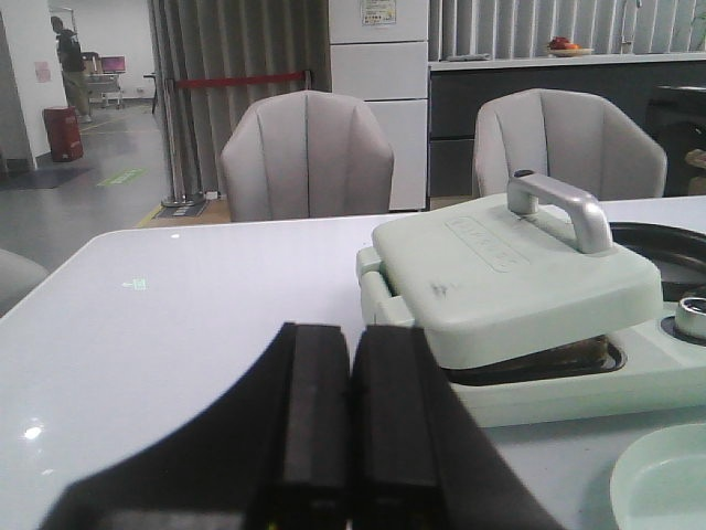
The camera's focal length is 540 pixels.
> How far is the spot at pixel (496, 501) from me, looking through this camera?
2.6 in
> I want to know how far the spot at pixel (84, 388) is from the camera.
18.8 in
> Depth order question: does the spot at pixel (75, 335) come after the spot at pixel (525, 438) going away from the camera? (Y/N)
Y
